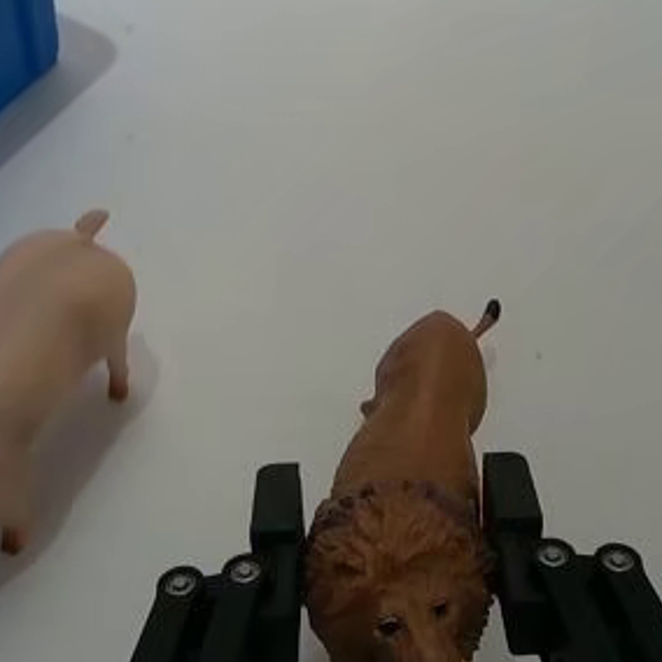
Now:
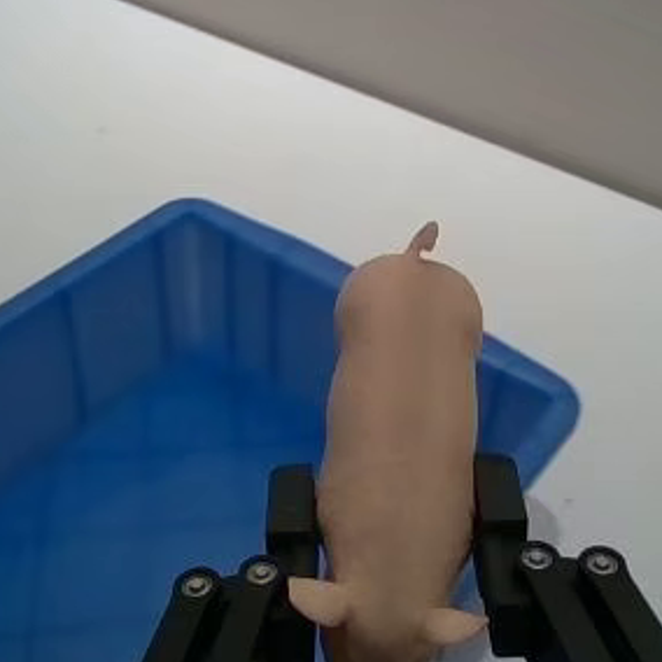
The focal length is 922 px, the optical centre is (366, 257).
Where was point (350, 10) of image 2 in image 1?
out of view
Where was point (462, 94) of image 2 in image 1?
out of view
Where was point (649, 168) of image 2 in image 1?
out of view
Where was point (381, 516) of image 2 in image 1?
moved
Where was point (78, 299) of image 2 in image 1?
out of view
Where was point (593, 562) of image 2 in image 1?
on the gripper
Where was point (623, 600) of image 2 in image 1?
on the gripper
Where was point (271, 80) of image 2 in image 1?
out of view
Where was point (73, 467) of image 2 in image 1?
out of view
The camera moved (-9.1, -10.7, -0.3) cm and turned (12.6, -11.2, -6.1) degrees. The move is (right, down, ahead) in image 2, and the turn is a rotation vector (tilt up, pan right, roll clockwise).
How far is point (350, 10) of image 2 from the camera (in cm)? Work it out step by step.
Match in image 1: out of view, so can't triangulate
Depth ≈ 59.0 cm
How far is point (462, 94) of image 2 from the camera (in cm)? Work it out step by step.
Match in image 1: out of view, so can't triangulate
Depth ≈ 57.2 cm
